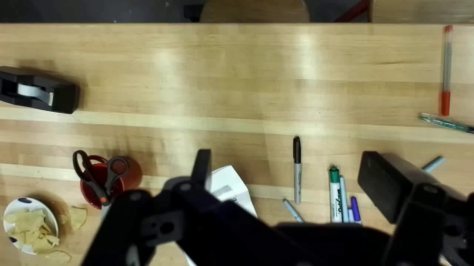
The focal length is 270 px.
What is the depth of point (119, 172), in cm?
50.9
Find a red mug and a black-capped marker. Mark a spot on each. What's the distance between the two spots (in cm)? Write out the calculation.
Red mug: at (134, 175), depth ≈ 54.8 cm
Black-capped marker: at (298, 166), depth ≈ 52.2 cm
Difference across the image ≈ 32.5 cm
Depth difference = 54.8 − 52.2 = 2.6 cm
Straight-line distance = √(difference across the image² + depth difference²) = √(32.5² + 2.6²) = 32.6 cm
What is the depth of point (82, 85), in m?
0.561
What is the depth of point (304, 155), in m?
0.525
